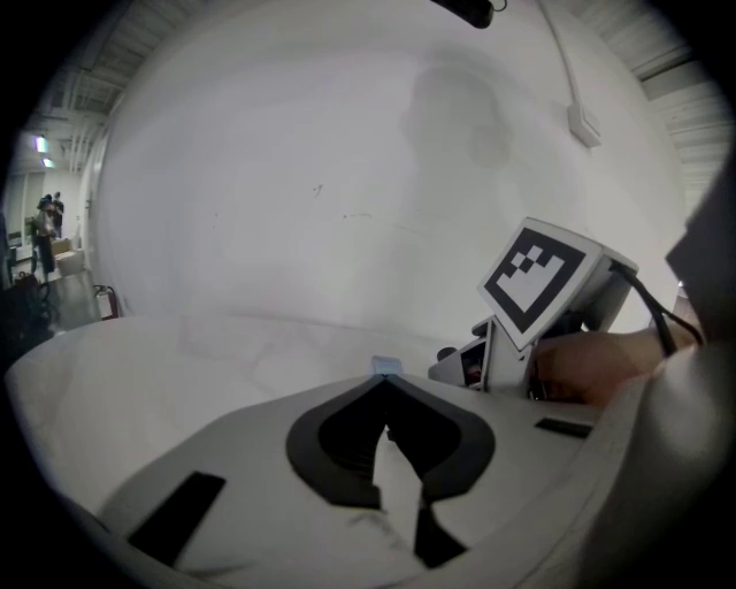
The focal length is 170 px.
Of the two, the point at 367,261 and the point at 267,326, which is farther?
the point at 367,261

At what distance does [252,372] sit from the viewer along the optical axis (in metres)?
0.137

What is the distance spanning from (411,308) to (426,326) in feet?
0.136

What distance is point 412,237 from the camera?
0.263 meters

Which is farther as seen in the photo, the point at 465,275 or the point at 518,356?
the point at 465,275

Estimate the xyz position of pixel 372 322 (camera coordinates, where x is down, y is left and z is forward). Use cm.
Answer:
(5.2, 0.5, 28.8)

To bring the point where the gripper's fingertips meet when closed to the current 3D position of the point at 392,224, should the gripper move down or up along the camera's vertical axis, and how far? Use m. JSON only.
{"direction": "up", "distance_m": 0.159}

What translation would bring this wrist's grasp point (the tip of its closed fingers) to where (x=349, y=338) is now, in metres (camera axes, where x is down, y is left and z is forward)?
(0.013, 0.044, 0.128)

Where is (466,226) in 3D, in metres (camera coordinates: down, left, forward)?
(-0.108, -0.149, 0.253)

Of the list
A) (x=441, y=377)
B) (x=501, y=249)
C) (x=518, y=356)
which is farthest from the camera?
(x=501, y=249)

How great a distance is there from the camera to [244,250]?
27.8cm

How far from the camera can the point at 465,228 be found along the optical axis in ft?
0.832

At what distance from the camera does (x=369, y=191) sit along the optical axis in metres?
0.251

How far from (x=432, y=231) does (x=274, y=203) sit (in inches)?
10.89

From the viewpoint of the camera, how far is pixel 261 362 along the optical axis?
0.152m

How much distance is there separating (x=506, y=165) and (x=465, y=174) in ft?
0.296

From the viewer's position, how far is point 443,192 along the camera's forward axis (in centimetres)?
24.4

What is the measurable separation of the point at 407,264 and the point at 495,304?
186mm

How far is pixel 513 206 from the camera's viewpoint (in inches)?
9.28

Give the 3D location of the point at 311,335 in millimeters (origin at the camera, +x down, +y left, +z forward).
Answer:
(59, 87, 223)

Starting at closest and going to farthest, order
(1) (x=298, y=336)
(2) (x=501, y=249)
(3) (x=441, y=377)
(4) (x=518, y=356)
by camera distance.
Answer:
(4) (x=518, y=356) < (3) (x=441, y=377) < (1) (x=298, y=336) < (2) (x=501, y=249)

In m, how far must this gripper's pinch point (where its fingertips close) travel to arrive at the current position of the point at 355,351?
0.112

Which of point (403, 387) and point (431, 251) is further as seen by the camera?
point (431, 251)

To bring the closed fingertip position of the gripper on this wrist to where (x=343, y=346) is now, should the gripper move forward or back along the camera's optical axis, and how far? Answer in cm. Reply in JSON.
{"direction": "forward", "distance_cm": 10.7}

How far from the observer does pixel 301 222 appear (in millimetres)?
265

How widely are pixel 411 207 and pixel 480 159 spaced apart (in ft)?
0.508

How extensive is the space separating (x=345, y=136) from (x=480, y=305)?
372mm
